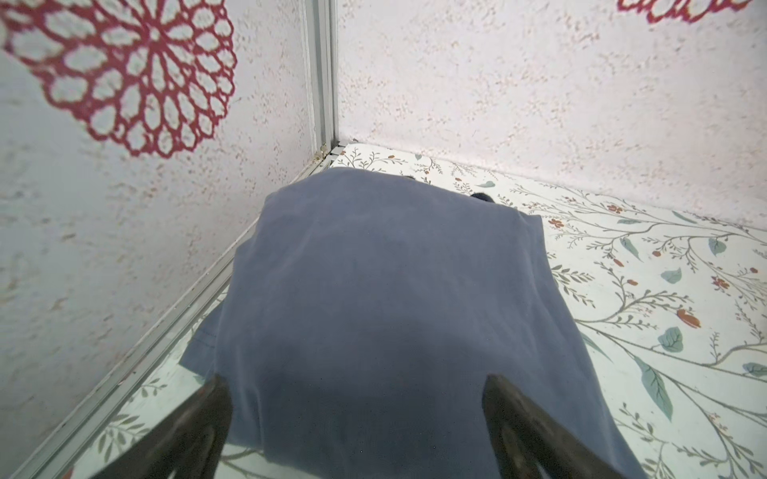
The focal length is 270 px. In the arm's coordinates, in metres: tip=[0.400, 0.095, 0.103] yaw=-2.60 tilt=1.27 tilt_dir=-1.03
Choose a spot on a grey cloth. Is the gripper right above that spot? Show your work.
Grey cloth: pixel (339, 283)
Where the gripper would land: (360, 453)
Offset right in the picture ≈ -0.012 m
Offset up in the picture ≈ 0.062 m
Picture right, in the arm's axes = (cos(yaw), sin(yaw)) = (cos(-2.60), sin(-2.60)) = (-0.857, -0.516)
Picture up, in the arm's axes = (-sin(yaw), cos(yaw)) = (0.516, -0.857)
Move = offset right × picture right + offset up × picture up = -0.012 × (-0.857, -0.516) + 0.062 × (0.516, -0.857) = (0.042, -0.047) m
Goal = tip + move = (0.400, 0.095) + (0.042, -0.047) = (0.442, 0.048) m
Distance to move = √(0.042² + (-0.047)²) = 0.063 m
Lined up (within 0.02 m)? 0.063 ≥ 0.02, so no
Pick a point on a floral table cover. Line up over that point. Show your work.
Floral table cover: pixel (661, 275)
Where the gripper would land: (360, 453)
Offset right in the picture ≈ 0.285 m
Offset up in the picture ≈ 0.124 m
Picture right, in the arm's axes = (cos(yaw), sin(yaw)) = (cos(-2.60), sin(-2.60)) = (-0.857, -0.516)
Picture up, in the arm's axes = (-sin(yaw), cos(yaw)) = (0.516, -0.857)
Move = offset right × picture right + offset up × picture up = 0.285 × (-0.857, -0.516) + 0.124 × (0.516, -0.857) = (-0.180, -0.253) m
Goal = tip + move = (0.400, 0.095) + (-0.180, -0.253) = (0.220, -0.158) m
Distance to move = √((-0.180)² + (-0.253)²) = 0.310 m
Lined up to begin with (within 0.02 m)? 0.310 ≥ 0.02, so no
